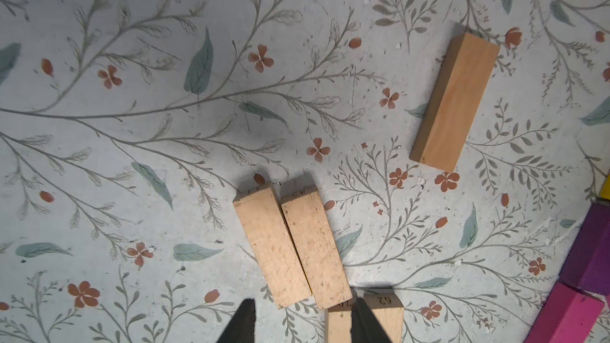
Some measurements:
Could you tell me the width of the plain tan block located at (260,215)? 24 millimetres
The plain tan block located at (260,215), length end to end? 74 millimetres
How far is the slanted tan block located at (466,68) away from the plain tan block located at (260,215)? 147 millimetres
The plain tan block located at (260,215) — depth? 150 millimetres
